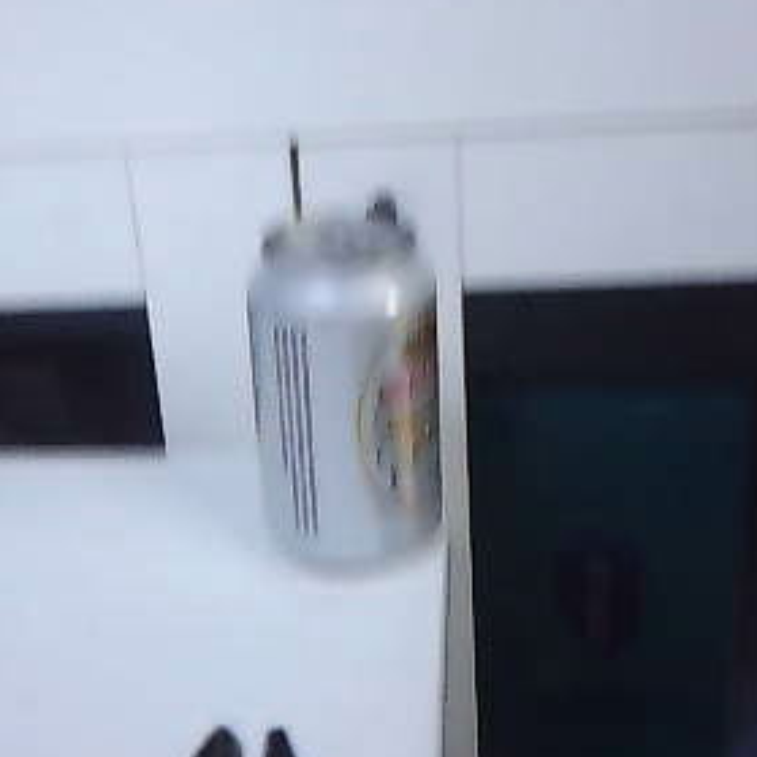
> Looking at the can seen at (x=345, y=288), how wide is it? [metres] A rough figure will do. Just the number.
0.06
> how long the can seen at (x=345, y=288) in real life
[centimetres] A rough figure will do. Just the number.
12
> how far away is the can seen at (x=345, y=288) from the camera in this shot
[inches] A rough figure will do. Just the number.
16
